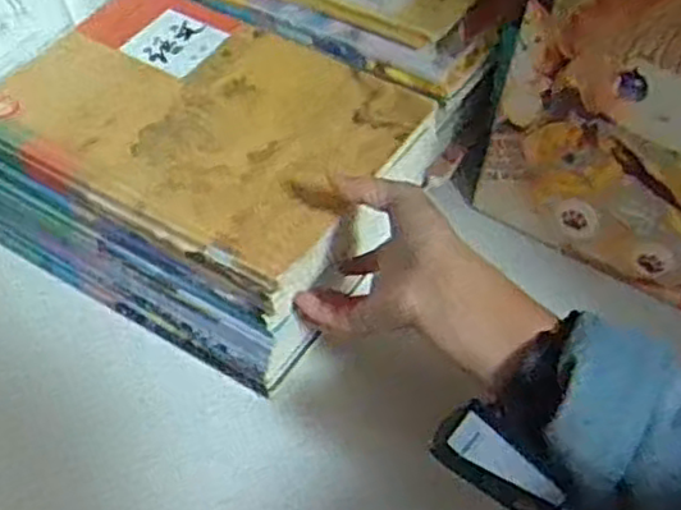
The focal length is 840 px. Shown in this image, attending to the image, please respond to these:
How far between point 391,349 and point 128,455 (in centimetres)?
19.9

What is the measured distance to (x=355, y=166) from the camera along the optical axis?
59.5 centimetres

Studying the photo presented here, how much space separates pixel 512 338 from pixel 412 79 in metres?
0.272

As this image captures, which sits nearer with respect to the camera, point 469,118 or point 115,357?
point 115,357

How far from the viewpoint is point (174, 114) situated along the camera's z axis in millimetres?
638

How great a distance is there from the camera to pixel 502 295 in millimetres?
464

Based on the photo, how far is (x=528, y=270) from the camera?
72.1 cm

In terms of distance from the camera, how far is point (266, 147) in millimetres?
613

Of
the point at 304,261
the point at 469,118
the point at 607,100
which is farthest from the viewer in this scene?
the point at 469,118

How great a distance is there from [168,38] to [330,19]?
0.442 ft

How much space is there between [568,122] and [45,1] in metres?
0.450

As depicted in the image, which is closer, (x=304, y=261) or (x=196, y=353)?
(x=304, y=261)

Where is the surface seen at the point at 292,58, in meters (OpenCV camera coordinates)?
(-0.038, -0.157, 0.676)

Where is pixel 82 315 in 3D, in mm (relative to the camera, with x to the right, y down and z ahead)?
(-200, 47, 654)

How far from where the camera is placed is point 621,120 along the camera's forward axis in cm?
61.4

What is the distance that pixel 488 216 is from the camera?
28.43 inches

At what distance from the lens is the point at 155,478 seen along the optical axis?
575 millimetres

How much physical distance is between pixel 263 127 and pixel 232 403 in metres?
0.205

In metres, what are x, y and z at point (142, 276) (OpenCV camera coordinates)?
(-0.142, 0.016, 0.608)

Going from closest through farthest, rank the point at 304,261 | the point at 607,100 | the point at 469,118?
the point at 304,261 → the point at 607,100 → the point at 469,118

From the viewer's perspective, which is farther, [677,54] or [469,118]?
[469,118]

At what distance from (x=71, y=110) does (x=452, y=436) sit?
0.395 metres

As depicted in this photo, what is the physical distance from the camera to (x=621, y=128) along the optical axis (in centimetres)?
61.6
